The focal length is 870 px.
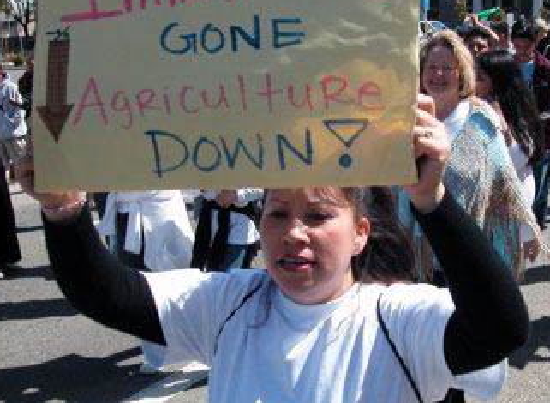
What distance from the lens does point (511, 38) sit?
7916mm

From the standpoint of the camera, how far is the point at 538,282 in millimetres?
6777

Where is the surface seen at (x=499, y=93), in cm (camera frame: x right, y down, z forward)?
(132, -64, 507)

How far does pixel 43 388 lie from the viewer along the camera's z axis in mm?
5218

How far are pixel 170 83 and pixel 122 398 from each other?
359 cm

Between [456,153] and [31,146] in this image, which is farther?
[456,153]

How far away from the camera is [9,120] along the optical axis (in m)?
10.8

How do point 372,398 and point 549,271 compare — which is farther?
point 549,271

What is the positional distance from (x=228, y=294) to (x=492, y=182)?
7.92ft

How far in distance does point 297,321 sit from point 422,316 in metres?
0.26

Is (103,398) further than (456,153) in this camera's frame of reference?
Yes

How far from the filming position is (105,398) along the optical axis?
4981mm

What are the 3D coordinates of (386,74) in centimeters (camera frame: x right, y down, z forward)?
(20, -23, 157)

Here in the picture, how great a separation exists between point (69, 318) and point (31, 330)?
1.03 ft

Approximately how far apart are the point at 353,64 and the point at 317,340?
563mm

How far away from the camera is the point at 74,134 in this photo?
172 cm

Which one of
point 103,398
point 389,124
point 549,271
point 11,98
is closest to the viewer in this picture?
point 389,124

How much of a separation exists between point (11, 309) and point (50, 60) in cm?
551

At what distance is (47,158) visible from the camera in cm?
172

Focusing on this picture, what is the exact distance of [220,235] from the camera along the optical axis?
518 cm

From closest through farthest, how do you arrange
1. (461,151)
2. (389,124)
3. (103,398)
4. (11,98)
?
(389,124)
(461,151)
(103,398)
(11,98)

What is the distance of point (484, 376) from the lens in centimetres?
172

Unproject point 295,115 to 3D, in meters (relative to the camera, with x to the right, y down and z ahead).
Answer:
(0.04, -0.16, 1.61)
